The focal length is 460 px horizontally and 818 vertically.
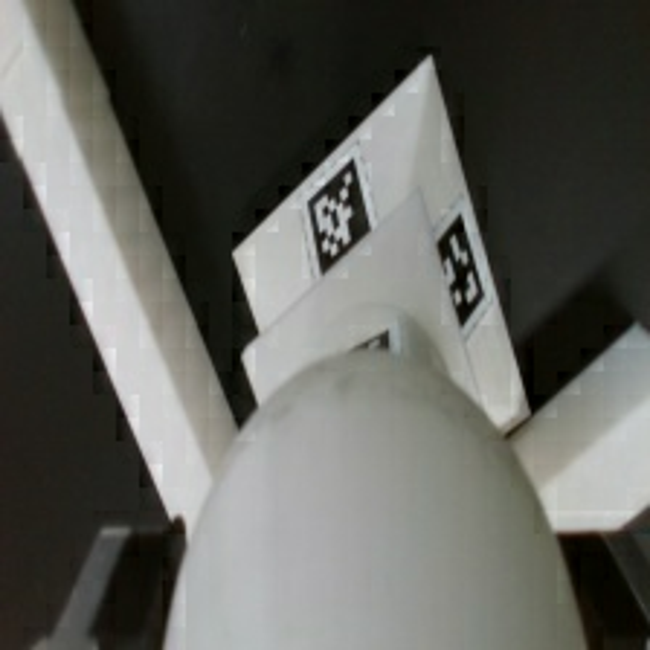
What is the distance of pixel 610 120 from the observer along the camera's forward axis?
0.551 ft

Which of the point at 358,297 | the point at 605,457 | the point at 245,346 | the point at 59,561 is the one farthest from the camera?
the point at 59,561

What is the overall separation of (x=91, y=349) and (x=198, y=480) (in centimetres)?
7.0

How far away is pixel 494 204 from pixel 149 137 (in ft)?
0.456

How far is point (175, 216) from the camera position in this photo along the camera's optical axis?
0.632 feet

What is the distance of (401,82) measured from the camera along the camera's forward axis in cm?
16.5

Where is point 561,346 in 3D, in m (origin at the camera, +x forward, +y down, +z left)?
(0.182, 0.006, -0.091)

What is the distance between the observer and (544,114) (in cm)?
17.0

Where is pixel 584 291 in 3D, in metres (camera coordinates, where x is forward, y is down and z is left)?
(0.178, -0.006, -0.098)

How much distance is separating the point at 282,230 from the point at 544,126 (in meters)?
0.100

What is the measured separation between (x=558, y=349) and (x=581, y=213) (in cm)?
3.1

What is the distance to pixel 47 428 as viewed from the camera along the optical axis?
0.215 metres

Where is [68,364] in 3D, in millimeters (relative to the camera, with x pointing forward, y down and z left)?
(209, 11, 119)

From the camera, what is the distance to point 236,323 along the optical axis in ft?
0.644

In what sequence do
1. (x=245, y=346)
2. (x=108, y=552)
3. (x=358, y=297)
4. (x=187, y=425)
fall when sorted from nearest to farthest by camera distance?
(x=108, y=552)
(x=358, y=297)
(x=187, y=425)
(x=245, y=346)

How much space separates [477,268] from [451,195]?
0.061 ft

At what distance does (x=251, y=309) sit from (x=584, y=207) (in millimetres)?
133

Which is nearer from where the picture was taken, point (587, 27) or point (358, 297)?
point (358, 297)

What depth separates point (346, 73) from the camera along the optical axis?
0.176 m

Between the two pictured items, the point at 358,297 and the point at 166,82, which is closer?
the point at 358,297

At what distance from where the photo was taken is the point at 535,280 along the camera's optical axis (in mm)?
179

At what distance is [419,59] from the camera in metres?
0.173

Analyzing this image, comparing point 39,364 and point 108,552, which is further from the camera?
point 39,364
